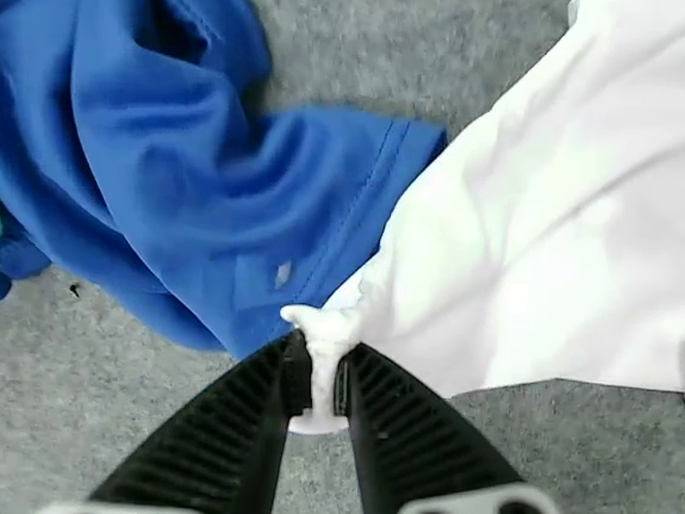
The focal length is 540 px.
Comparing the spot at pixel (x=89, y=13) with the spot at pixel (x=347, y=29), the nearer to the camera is the spot at pixel (x=89, y=13).
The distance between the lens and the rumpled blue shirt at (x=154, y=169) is 176 millimetres.
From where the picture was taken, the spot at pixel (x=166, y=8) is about 175 millimetres away.
